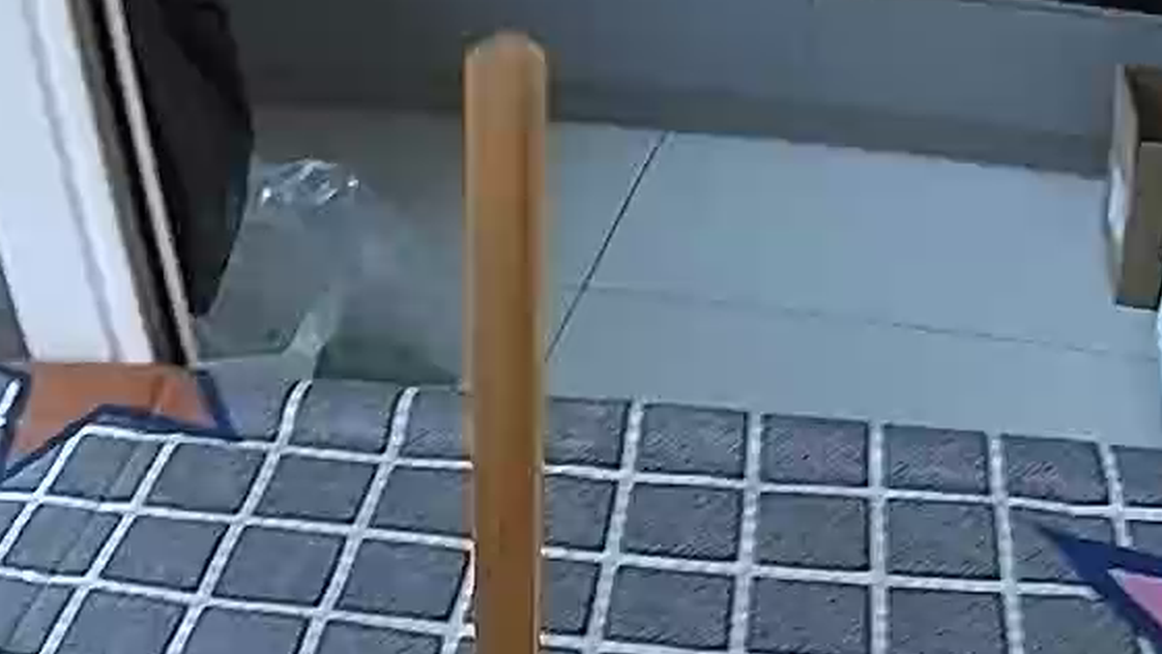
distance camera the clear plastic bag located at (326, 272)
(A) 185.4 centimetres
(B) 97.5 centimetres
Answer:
B
